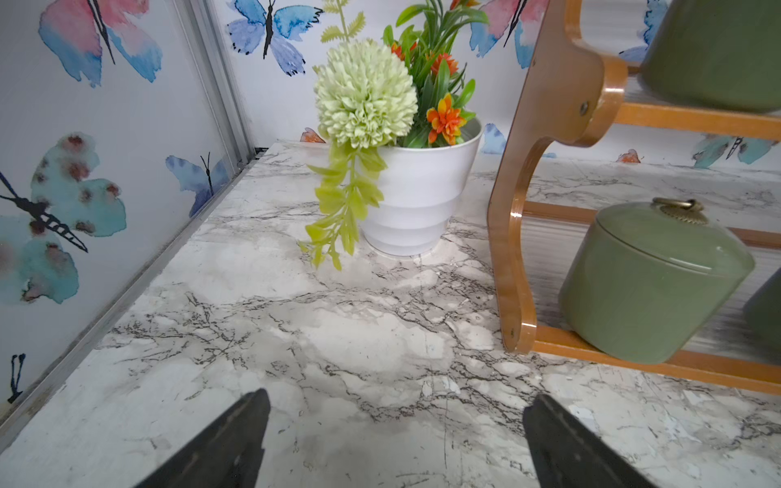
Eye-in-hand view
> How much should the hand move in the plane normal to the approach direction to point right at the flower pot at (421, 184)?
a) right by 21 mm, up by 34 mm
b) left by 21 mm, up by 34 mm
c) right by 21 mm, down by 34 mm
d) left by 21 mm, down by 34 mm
a
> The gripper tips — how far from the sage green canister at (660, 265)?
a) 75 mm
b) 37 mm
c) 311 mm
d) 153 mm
d
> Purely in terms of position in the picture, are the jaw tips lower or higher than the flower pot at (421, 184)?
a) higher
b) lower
b
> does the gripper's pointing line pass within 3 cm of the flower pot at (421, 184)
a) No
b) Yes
a
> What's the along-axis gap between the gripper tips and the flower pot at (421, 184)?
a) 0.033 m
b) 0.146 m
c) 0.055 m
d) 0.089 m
b
